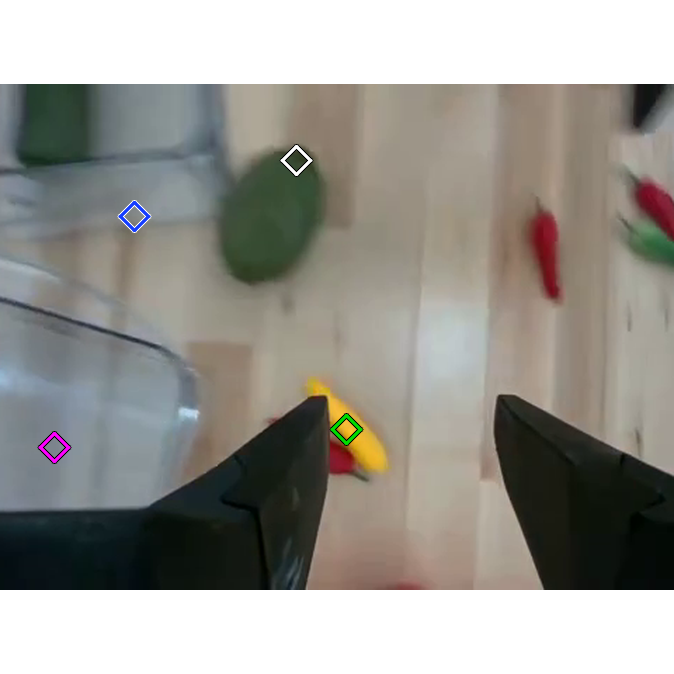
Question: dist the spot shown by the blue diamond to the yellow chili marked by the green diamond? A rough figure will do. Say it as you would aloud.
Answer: Seventeen centimetres

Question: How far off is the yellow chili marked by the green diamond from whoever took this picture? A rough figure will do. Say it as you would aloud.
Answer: Twenty-six centimetres

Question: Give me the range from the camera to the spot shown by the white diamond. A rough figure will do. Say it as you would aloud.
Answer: Twenty-four centimetres

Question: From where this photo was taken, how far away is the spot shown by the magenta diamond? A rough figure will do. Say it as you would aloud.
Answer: Twenty-six centimetres

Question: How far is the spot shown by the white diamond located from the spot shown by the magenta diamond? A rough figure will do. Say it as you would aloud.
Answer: Twenty-one centimetres

